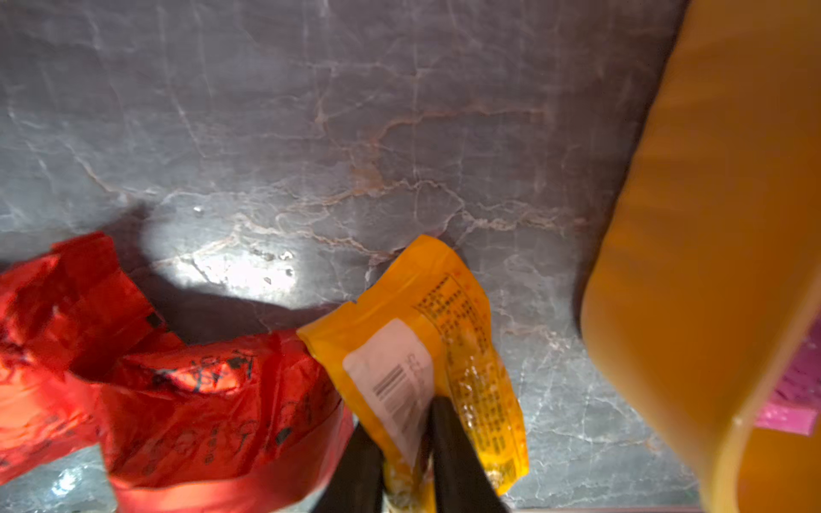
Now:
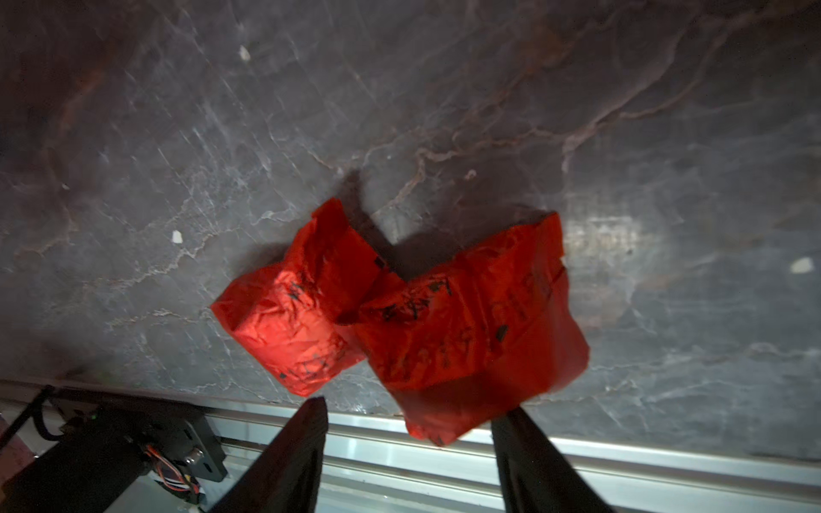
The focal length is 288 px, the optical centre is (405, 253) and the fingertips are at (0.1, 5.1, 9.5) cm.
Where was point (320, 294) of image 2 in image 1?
[28, 362]
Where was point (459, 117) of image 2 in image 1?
[288, 202]
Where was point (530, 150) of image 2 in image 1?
[344, 253]
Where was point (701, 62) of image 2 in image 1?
[460, 237]
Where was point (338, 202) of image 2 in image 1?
[108, 239]
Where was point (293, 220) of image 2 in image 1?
[12, 232]
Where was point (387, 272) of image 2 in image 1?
[162, 332]
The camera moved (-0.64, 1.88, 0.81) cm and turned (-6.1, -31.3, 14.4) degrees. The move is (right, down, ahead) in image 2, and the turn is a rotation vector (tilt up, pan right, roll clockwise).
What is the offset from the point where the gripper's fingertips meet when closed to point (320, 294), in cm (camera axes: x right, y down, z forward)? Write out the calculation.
Same point in image 1: (28, 362)
Lens distortion: small
Corrected for the turn = (28, 362) rotated by (6.1, 31.3, -14.4) degrees = (316, 340)
Disparity in y = 340 - 294 = 46 px
Pixels from centre = 340 - 253 = 87 px
Depth = (focal length * move down - pixels from centre * move ahead) / disparity = (288 * 1.88 - 87 * 0.81) / 46 = (541.44 - 70.47) / 46 = 470.97 / 46 = 10.2 cm
Right of the camera = (x - centre x) * depth / focal length = (320 - 405) * 10.2 / 288 = -3.0 cm
Down from the camera = (y - centre y) * depth / focal length = (294 - 253) * 10.2 / 288 = 1.5 cm
Offset = (right, down, depth) - fingertips = (-3.0, 1.5, 10.2) - (0.1, 5.1, 9.5) = (-3.1, -3.6, 0.7) cm
Between the fingers? no
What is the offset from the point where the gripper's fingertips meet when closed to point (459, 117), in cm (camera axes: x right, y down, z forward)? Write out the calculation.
Same point in image 1: (288, 202)
Lens distortion: small, but non-square pixels can throw off triangulation
Depth ≈ 9.7 cm
Right of the camera ≈ 1.8 cm
Down from the camera ≈ -4.3 cm
Offset = (right, down, depth) - fingertips = (1.8, -4.3, 9.7) - (0.1, 5.1, 9.5) = (1.7, -9.4, 0.2) cm
Between the fingers? no
